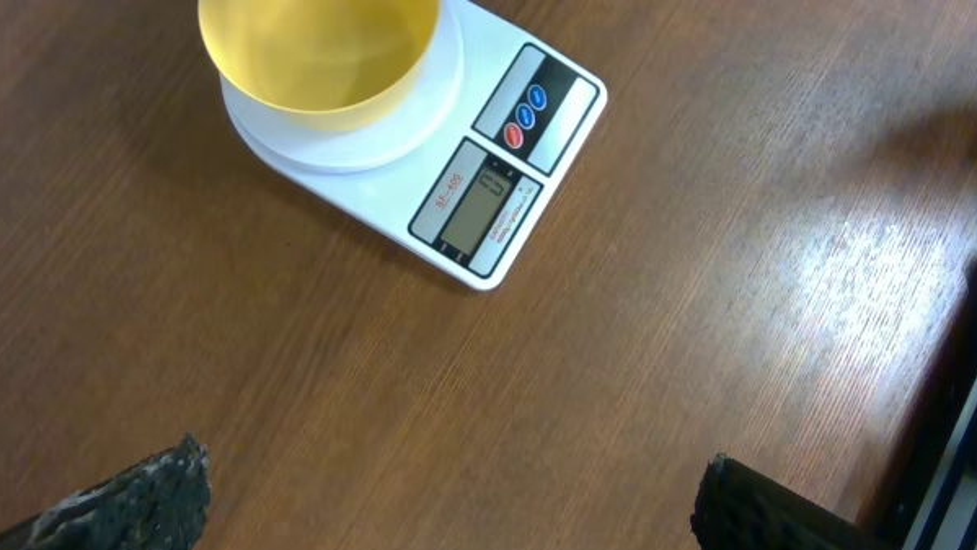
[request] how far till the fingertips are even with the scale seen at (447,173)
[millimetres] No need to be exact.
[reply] 239 millimeters
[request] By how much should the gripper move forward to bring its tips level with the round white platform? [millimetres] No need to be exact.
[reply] 232 millimeters
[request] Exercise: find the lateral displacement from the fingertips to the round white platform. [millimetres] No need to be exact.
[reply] left 77 millimeters
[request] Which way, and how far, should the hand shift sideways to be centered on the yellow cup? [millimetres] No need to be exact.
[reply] left 80 millimeters
